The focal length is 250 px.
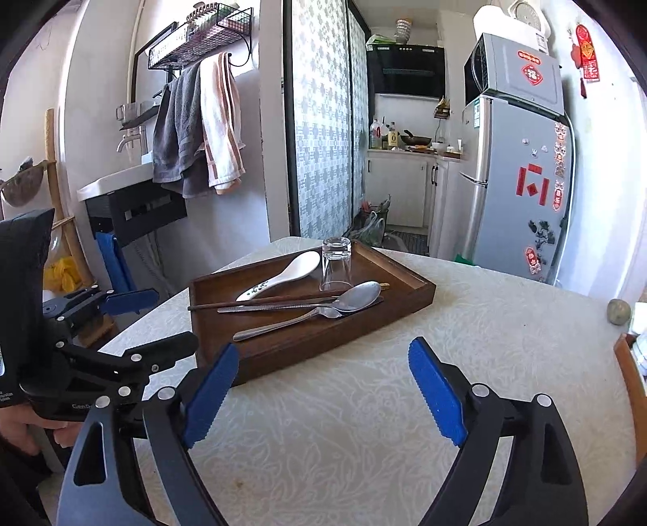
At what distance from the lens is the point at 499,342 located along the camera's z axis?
9.00 inches

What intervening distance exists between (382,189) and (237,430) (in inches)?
85.07

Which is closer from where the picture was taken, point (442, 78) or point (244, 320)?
point (244, 320)

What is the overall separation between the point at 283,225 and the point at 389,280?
0.604 m

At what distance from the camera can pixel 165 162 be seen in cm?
61.3

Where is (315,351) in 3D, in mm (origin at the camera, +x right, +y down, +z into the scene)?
(-7, 76, 233)

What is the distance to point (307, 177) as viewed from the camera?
1073mm

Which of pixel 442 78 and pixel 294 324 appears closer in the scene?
pixel 294 324

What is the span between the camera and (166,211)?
802 millimetres

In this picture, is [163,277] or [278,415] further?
[163,277]

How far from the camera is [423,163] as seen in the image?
1823 millimetres

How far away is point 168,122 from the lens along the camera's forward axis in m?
0.541

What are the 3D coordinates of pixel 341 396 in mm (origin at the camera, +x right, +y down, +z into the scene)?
(17, 105, 194)

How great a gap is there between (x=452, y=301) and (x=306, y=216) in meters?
0.914

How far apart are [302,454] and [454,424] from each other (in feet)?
0.438

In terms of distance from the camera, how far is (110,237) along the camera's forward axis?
2.149ft

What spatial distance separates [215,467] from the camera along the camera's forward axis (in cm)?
12.9

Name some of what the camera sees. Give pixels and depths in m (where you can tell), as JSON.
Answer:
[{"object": "clear glass", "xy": [337, 263]}, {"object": "smaller metal spoon", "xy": [283, 324], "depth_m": 0.260}, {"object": "white ceramic spoon", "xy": [283, 273], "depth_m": 0.341}, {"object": "round stone", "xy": [619, 312]}, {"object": "brown wooden tray", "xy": [421, 293], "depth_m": 0.283}, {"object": "large metal spoon", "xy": [358, 296], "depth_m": 0.272}]
